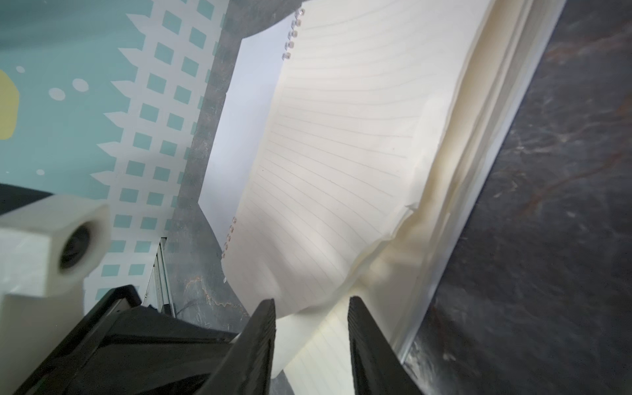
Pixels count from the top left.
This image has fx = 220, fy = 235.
How far ahead of your fingertips is the lined page located at <369, 80>, counting only the way the gripper faces?
8.2 centimetres

Check whether the notebook located at <372, 103> sits less than 6 centimetres away from the jaw tips.
No

left shift needed to align gripper with the lined page located at <369, 80>?
No

Looking through the wrist camera, do I go up or down to face the lined page located at <369, 80> head-on?
Up

